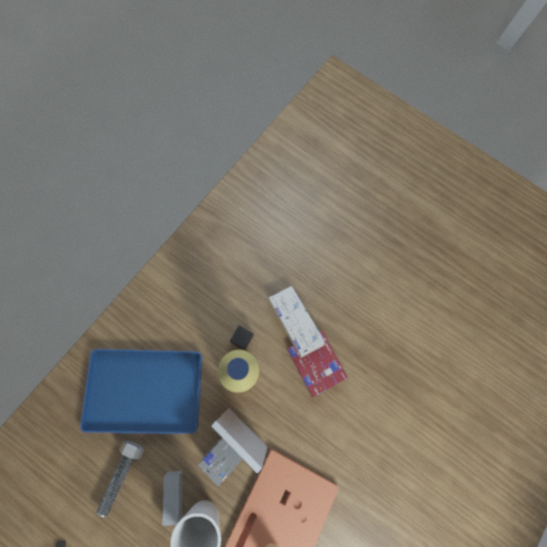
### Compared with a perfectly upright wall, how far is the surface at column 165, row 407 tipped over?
90 deg

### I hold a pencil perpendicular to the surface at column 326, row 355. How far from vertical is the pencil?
0 deg

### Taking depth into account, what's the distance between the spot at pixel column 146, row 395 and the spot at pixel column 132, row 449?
8.7 cm

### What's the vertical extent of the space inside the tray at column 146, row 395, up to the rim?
1.4 cm

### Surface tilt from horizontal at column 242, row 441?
79 deg

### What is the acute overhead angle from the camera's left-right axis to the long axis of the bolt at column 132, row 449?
68 deg

